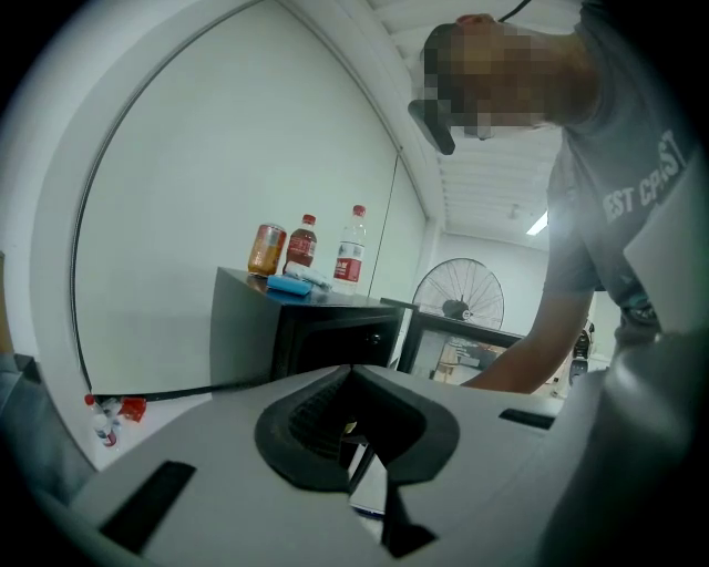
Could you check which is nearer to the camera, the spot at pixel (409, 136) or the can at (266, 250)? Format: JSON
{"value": "can at (266, 250)"}

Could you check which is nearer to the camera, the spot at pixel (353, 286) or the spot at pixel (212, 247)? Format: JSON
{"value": "spot at pixel (353, 286)"}

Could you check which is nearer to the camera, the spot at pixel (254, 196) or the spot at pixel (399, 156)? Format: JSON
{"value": "spot at pixel (254, 196)"}

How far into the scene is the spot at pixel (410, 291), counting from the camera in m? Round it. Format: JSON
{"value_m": 2.88}

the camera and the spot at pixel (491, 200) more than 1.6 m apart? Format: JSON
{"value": true}

